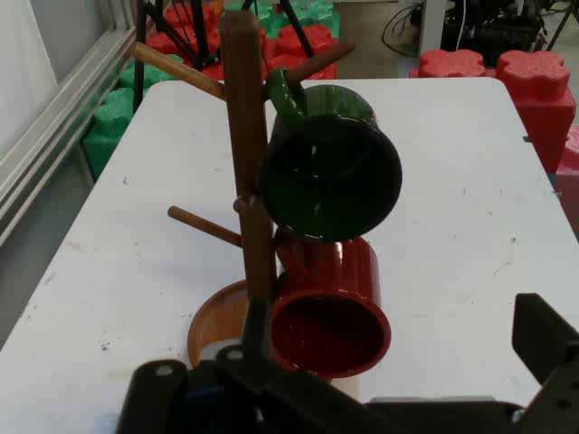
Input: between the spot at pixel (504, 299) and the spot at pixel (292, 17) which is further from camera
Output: The spot at pixel (292, 17)
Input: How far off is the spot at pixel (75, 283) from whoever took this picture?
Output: 599 mm
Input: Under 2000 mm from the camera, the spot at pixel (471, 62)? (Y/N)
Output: Y
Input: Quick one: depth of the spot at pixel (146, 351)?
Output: 526 mm
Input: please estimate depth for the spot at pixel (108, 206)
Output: 699 mm
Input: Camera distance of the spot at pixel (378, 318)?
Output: 407 mm
